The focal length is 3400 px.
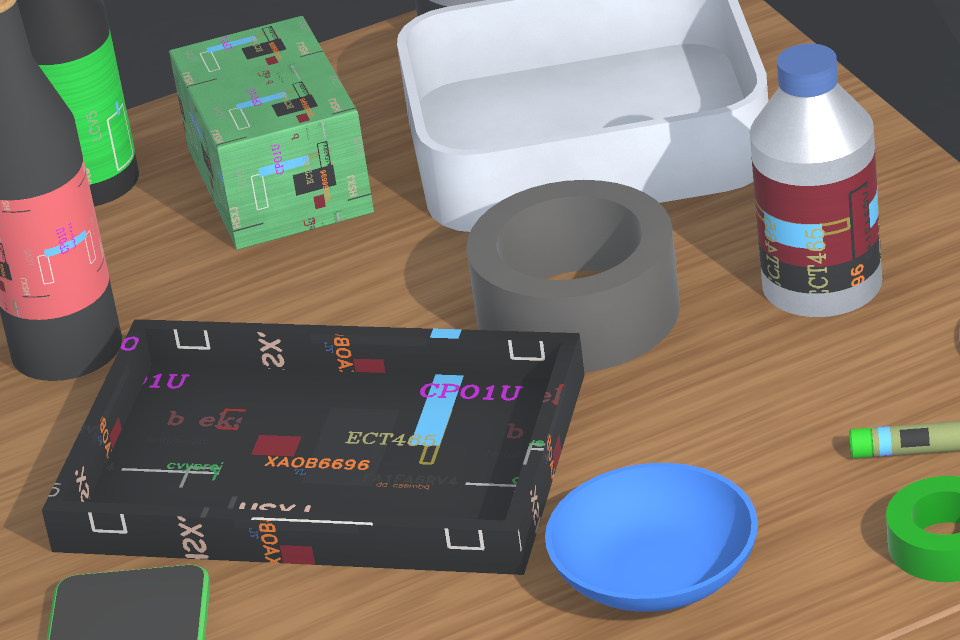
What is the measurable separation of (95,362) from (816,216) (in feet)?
1.27

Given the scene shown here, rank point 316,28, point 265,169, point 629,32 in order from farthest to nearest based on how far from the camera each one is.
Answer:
point 316,28 → point 629,32 → point 265,169

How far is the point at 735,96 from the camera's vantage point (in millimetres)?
1938

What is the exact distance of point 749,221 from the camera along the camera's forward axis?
72.43 inches

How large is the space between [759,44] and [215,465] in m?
0.47

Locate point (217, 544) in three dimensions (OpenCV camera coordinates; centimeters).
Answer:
(-12.7, 10.9, 165.0)

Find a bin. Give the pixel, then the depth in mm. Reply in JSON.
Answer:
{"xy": [579, 98], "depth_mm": 1955}

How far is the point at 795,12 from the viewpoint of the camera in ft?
10.63

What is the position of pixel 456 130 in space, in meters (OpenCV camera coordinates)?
(-0.013, -0.108, 1.943)

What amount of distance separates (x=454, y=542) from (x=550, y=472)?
7.8 centimetres

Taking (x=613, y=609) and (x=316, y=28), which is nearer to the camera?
(x=613, y=609)

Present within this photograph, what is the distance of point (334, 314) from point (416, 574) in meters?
0.23

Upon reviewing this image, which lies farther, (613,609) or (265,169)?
(265,169)

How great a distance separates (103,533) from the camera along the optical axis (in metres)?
1.66

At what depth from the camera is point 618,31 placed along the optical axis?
1.98 metres

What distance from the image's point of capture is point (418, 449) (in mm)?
1705

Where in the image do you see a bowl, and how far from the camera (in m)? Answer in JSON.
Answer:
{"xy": [652, 536], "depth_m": 1.627}

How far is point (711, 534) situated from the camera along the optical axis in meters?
1.62

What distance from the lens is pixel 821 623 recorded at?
5.144 ft
